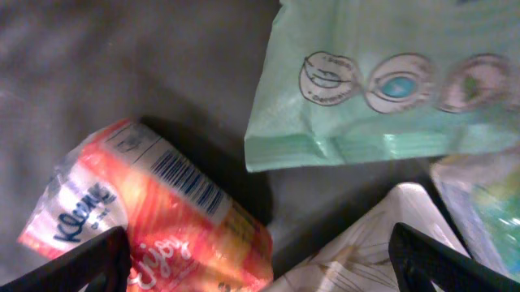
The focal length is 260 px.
To line the gripper up with the green packet, it needs to move 2.9 centimeters to the right.
The gripper-frame vertical offset from the gripper line to the green packet comes out to 5.9 centimeters up.
